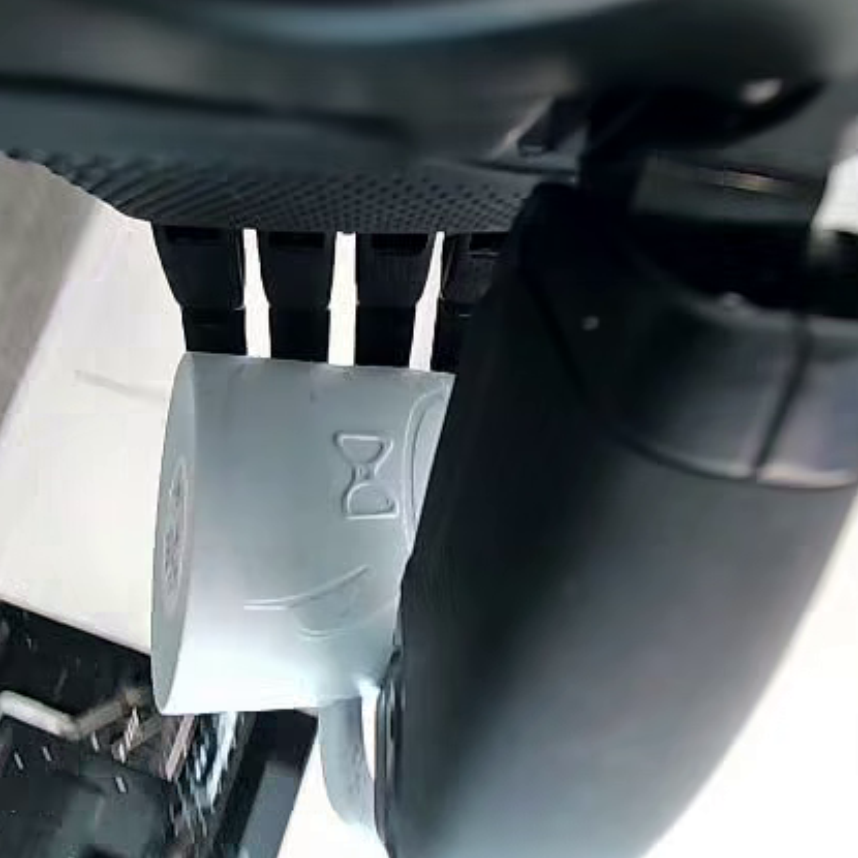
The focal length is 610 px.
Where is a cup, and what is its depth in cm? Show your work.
Position in the image: (296, 464)
Edge pixels: (284, 709), (311, 364)
Apparent size = sqrt((311 - 284)**2 + (709 - 364)**2) = 346 px
True size ~ 6.5 cm
Depth = focal length * true size / apparent size = 610 * 6.5 / 346 = 11.5 cm
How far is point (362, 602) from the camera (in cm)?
10.6
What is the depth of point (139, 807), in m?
0.768
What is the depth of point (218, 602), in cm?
10.5
